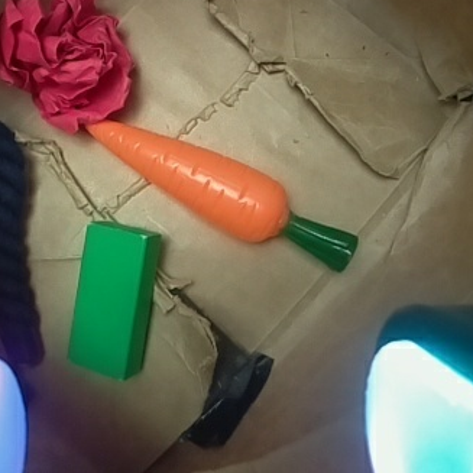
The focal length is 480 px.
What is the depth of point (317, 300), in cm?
21.6
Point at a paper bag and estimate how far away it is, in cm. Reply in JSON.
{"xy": [317, 16], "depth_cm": 23.3}
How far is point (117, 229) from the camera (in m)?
0.197
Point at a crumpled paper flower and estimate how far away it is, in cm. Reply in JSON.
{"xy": [64, 55], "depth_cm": 18.8}
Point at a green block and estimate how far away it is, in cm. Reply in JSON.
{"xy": [113, 300], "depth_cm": 19.6}
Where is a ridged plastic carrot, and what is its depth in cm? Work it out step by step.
Location: (195, 181)
Endpoints: (91, 126), (350, 255)
Span in pixels = sqrt((350 - 91)^2 + (255 - 126)^2) = 289 px
Actual span: about 12.4 cm
Depth = focal length * actual span / span in pixels = 480 * 12.4 / 289 = 20.6 cm
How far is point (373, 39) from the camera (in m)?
0.232
